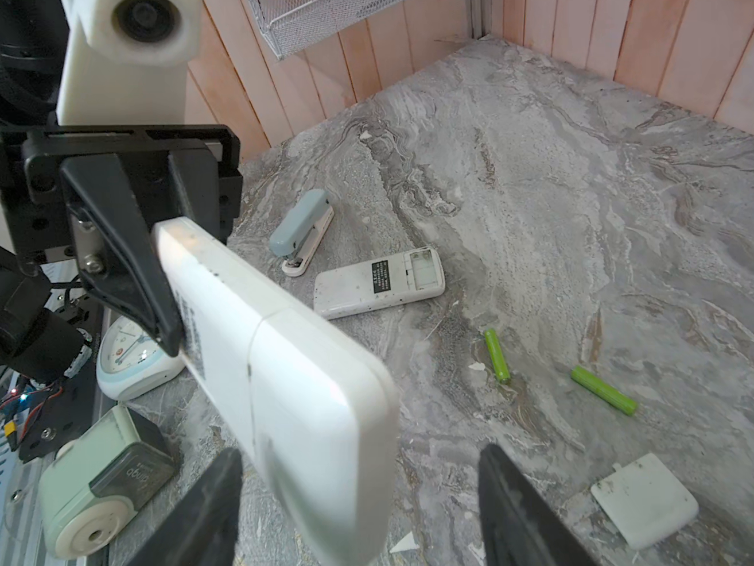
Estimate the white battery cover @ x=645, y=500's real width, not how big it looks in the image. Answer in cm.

4.8 centimetres.

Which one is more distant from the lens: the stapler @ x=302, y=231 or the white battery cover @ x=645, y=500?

The stapler.

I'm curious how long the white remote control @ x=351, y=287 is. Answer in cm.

13.2 centimetres.

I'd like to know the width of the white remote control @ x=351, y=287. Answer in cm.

5.2 centimetres.

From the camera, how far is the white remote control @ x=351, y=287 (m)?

0.392 metres.

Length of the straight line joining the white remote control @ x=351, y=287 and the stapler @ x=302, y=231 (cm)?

9.0 centimetres.

